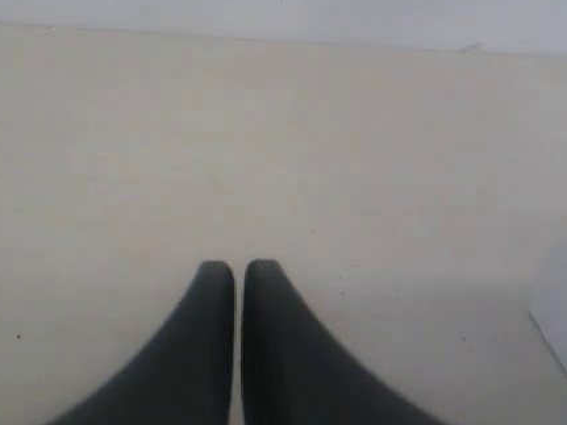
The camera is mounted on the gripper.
1. Estimate the camera's range to point x=453, y=304.
A. 1013 mm B. 1588 mm C. 412 mm D. 646 mm
C
2. How far does point x=284, y=101 lie from the point of view of this shot?
A. 298 mm B. 600 mm
B
3. Check whether the distance from the camera to point x=315, y=290 exceeds 600 mm.
A. No B. Yes
A
4. please estimate depth for point x=467, y=26
A. 740 mm B. 3061 mm C. 1505 mm
A
5. Compared with point x=440, y=320, is point x=88, y=362 closer to the camera?
A. No B. Yes
B
6. Please tell me the depth of point x=417, y=116 as seen from the camera.
A. 1211 mm B. 156 mm C. 309 mm D. 612 mm
D
